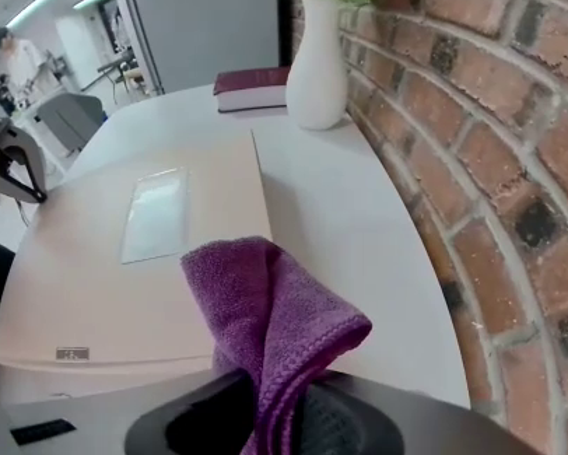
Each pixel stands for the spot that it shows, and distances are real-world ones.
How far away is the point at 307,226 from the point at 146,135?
0.399 m

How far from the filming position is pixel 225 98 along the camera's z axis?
395mm

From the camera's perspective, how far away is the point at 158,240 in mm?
150

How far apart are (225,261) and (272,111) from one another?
1.329ft

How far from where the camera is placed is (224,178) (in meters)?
0.188

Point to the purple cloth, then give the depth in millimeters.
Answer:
[266,305], 100 millimeters

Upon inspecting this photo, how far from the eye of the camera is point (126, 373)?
95 mm

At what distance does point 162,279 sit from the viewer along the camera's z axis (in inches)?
5.16

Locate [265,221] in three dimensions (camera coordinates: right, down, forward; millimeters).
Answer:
(-14, -4, 159)

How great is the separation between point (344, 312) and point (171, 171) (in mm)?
205

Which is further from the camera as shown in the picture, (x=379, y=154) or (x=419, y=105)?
(x=379, y=154)

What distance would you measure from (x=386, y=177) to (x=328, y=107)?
146 mm

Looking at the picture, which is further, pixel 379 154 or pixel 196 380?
pixel 379 154

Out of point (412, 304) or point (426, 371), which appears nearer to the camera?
point (426, 371)

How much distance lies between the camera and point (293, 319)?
0.300ft

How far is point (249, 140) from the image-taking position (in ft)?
0.729

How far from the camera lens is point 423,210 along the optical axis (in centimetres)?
24.8

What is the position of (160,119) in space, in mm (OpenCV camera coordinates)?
(-278, -258, 422)

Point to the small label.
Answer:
[72,356]
